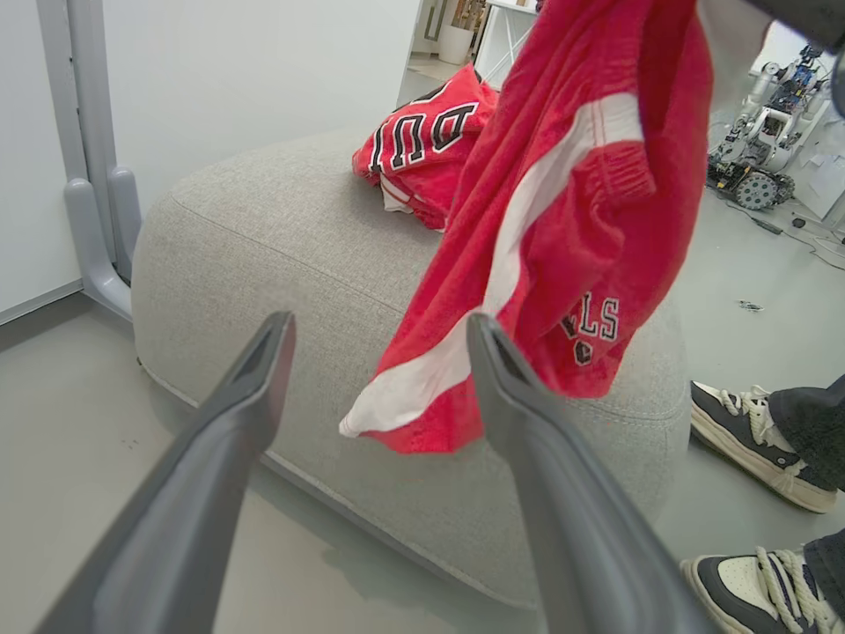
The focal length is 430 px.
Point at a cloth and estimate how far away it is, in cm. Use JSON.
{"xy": [573, 217], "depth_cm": 19.5}
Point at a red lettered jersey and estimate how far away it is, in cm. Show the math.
Location: (416, 148)
Edge pixels: (394, 197), (479, 83)
Span in the image = sqrt((479 - 394)**2 + (197 - 83)**2) = 142 px
True span ~ 11.1 cm
Depth = focal length * true span / span in the image = 430 * 11.1 / 142 = 33.6 cm
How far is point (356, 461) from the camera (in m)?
0.38
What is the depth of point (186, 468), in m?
0.07
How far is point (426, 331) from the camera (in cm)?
25.5
